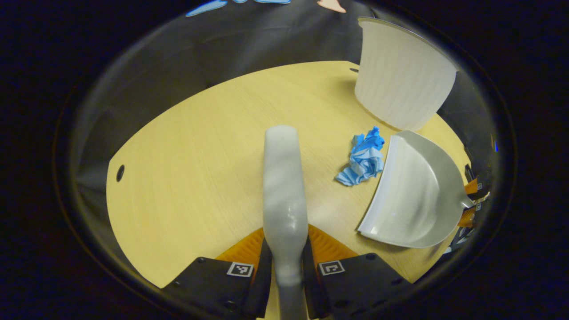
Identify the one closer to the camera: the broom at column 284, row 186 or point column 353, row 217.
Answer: the broom at column 284, row 186
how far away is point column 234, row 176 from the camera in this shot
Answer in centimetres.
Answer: about 17.6 cm
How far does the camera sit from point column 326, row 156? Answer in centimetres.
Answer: about 18.9 cm
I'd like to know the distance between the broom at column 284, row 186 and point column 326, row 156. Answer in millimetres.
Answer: about 100 mm
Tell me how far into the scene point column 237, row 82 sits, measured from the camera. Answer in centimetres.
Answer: about 31.5 cm
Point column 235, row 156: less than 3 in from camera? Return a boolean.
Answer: false
